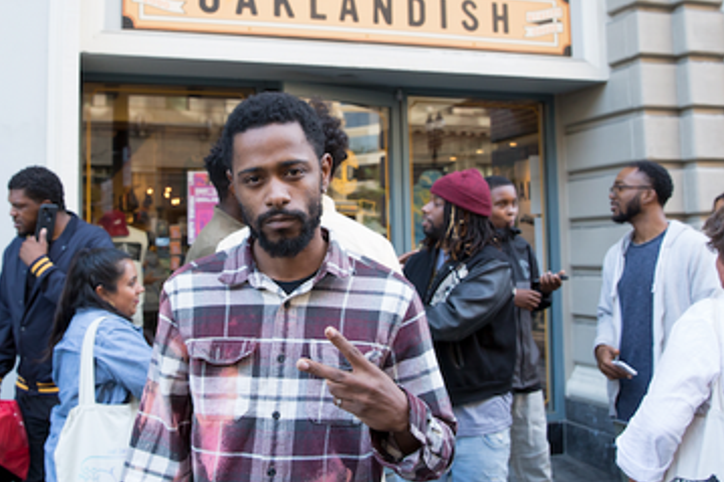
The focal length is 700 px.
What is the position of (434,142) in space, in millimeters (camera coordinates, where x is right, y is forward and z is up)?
(647, 6510, 907)

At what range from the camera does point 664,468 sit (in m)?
2.20

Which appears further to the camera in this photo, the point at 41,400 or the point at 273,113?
the point at 41,400

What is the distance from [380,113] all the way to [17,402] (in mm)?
3845

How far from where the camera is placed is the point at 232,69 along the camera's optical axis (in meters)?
5.34

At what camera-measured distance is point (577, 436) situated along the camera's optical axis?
6.40 m

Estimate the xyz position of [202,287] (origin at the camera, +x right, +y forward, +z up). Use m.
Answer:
(-0.37, 1.60, -0.11)

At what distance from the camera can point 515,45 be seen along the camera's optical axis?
6.06 meters

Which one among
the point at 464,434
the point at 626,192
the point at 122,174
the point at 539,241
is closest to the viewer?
the point at 464,434

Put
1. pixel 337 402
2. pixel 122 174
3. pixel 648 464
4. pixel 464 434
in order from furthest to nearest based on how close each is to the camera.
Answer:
pixel 122 174 > pixel 464 434 > pixel 648 464 > pixel 337 402

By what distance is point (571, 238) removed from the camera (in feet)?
22.1

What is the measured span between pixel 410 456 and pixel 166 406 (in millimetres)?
564

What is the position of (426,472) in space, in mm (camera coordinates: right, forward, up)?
(130, 1554, -486)

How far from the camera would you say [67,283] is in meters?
2.93

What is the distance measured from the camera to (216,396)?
1555 millimetres

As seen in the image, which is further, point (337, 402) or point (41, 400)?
point (41, 400)

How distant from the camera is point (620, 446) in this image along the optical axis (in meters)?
2.31

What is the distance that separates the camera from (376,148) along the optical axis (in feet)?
20.3

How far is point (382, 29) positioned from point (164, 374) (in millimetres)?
4454

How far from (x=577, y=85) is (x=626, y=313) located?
9.66 feet

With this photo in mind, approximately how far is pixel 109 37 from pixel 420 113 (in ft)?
9.44

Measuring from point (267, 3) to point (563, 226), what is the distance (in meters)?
3.43

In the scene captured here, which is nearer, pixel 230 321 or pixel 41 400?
pixel 230 321
